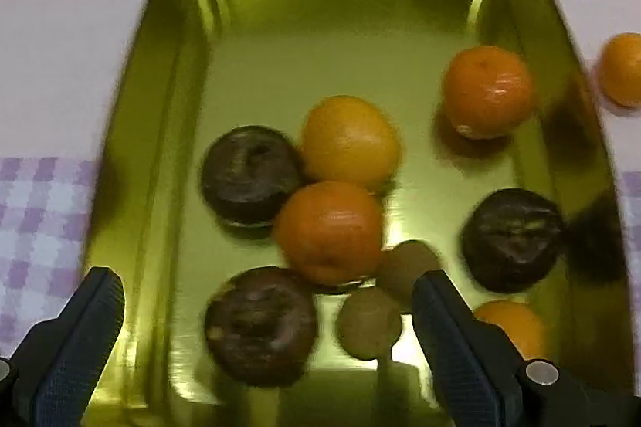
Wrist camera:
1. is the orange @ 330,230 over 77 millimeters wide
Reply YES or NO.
NO
